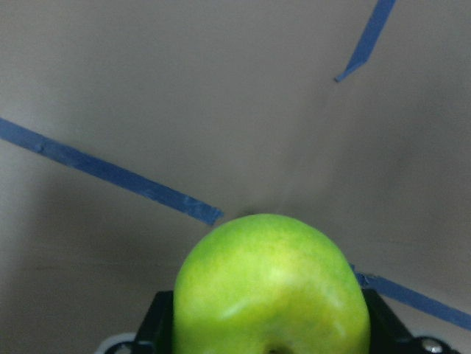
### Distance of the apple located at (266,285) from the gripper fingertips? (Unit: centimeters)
5 centimeters

